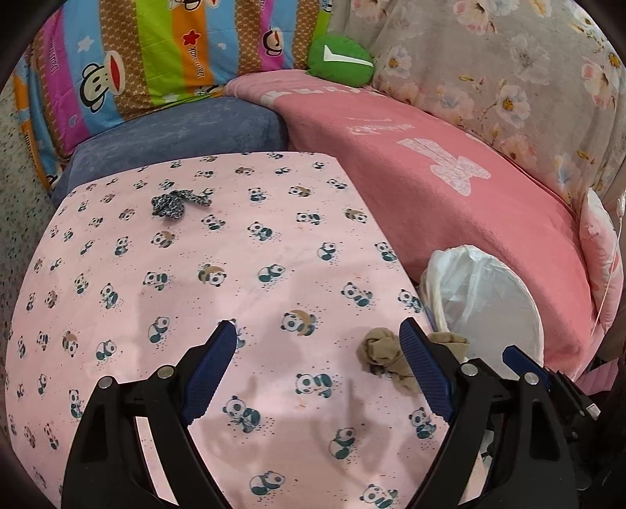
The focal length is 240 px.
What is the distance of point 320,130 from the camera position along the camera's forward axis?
0.568 meters

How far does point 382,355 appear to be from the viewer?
0.190 meters

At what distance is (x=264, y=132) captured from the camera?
680 mm

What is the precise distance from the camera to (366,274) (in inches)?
11.65

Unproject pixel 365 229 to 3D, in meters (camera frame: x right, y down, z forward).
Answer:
(0.069, -0.040, 0.350)

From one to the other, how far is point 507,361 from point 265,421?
0.221m

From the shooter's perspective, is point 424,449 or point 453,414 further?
point 424,449

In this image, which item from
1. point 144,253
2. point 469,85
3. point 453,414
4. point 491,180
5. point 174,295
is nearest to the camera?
point 453,414

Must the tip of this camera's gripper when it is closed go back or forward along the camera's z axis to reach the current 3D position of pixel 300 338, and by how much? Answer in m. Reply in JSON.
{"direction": "forward", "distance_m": 0.101}

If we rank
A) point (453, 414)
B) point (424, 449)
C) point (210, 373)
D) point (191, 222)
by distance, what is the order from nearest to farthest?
point (453, 414) → point (210, 373) → point (424, 449) → point (191, 222)

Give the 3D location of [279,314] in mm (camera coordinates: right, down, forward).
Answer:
(-40, 61, 244)

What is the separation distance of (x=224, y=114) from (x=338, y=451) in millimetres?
872

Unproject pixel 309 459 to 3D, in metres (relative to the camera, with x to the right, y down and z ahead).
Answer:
(-0.008, 0.177, 0.154)

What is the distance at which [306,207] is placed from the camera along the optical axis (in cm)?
36.2

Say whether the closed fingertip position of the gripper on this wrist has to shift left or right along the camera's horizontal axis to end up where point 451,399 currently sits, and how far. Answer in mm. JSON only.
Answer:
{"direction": "right", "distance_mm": 46}

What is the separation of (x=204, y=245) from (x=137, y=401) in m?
0.250

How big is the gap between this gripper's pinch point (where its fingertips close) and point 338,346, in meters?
0.117

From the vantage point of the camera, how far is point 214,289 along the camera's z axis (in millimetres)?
249

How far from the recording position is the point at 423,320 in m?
0.262

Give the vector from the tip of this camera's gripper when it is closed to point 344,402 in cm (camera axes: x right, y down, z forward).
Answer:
(2.4, 10.2, 6.4)

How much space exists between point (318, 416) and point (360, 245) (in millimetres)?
222

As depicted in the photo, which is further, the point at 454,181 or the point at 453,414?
the point at 454,181

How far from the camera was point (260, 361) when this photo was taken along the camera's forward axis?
0.209 meters

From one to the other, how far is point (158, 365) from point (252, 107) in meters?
0.811

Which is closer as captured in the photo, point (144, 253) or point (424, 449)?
point (424, 449)

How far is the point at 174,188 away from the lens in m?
0.346

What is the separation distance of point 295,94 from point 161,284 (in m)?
0.733
